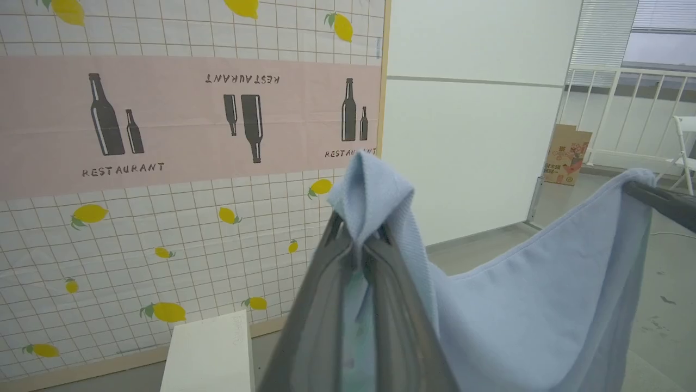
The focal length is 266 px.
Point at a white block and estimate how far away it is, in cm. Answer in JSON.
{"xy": [208, 354], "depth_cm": 73.9}
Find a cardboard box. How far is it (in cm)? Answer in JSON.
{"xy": [565, 155], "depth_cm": 230.9}
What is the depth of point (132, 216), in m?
0.665
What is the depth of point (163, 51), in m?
0.574
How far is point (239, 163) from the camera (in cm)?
71.9
